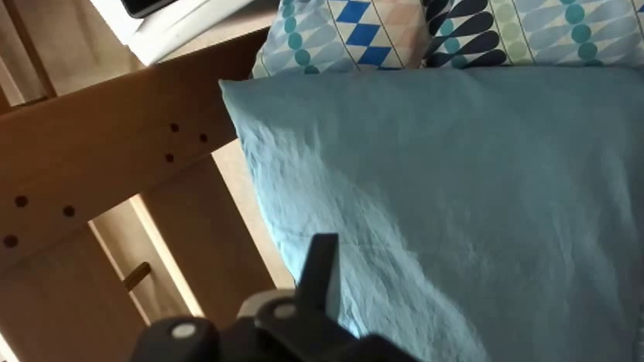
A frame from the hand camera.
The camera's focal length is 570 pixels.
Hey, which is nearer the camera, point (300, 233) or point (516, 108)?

Point (516, 108)

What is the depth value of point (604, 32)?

493 mm

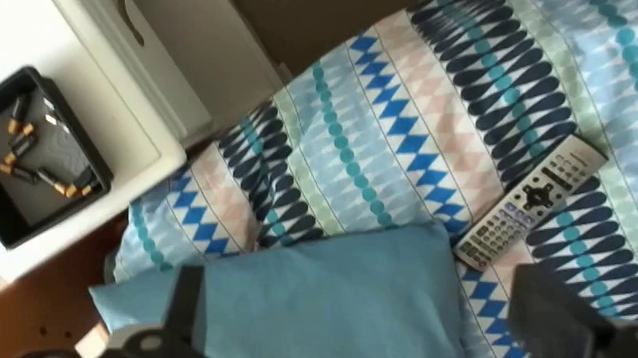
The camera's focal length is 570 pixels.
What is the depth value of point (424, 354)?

683 mm

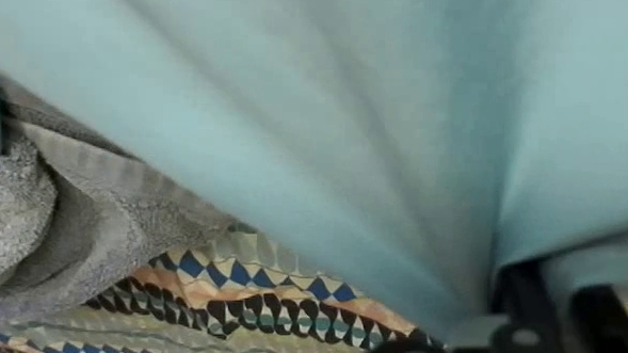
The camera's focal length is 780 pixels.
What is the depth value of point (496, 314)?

148 mm

